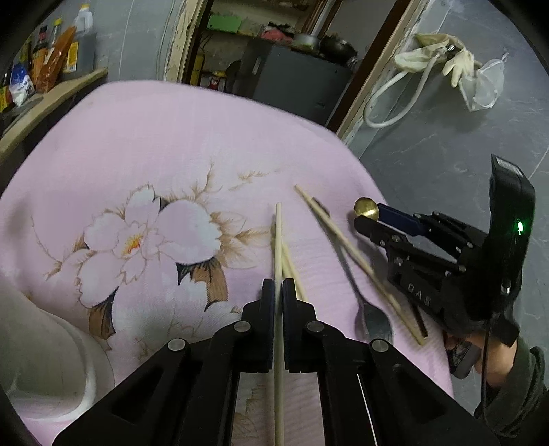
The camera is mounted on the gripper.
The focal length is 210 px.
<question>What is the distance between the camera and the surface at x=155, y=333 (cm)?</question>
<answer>Approximately 8.8 centimeters.</answer>
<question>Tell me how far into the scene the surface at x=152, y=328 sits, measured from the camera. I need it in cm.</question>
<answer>I'd say 8.9 centimeters.</answer>
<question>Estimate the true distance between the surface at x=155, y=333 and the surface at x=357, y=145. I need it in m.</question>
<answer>It comes to 0.975 meters.</answer>
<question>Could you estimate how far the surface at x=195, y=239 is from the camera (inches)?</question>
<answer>5.2 inches from the camera.</answer>
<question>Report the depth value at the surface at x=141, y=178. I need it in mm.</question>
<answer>143 millimeters or so.</answer>
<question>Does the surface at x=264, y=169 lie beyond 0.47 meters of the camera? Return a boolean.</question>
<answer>false</answer>
